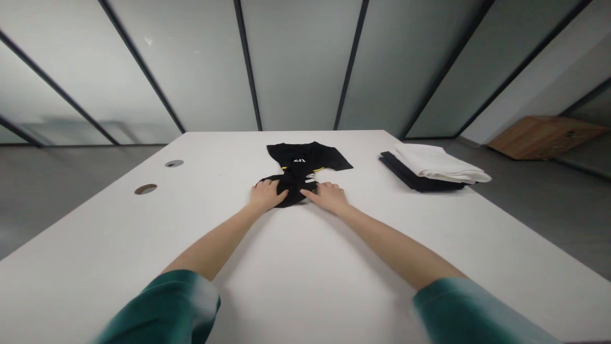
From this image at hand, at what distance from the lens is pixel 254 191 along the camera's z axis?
463mm

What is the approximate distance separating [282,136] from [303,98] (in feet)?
4.217

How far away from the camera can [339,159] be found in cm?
69.2

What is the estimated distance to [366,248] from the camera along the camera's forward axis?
36.4 cm

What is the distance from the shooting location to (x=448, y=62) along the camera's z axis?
1669 mm

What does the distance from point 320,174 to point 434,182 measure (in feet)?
1.247

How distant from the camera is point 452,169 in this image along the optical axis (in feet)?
1.646

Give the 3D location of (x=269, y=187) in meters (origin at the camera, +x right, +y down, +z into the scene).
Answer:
(-0.105, 0.060, 0.464)

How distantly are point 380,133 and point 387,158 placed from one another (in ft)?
1.276

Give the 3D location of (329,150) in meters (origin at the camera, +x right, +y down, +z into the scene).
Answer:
(0.108, -0.128, 0.735)

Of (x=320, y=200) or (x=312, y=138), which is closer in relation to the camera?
(x=320, y=200)

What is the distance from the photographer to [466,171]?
495mm

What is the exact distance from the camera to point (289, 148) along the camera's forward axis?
74.8cm

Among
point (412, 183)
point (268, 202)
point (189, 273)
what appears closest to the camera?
point (189, 273)

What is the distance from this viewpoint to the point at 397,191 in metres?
0.549

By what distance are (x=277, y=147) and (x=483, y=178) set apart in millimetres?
710

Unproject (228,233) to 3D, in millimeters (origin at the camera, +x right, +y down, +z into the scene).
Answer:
(-165, 173, 333)

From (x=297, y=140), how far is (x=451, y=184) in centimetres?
64.8

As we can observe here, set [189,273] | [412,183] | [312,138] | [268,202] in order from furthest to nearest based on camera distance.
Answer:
1. [312,138]
2. [412,183]
3. [268,202]
4. [189,273]

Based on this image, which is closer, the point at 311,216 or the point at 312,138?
the point at 311,216

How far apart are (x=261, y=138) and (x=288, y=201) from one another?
1.821 feet

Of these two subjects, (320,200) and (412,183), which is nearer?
(320,200)

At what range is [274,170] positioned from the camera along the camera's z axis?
60.3cm
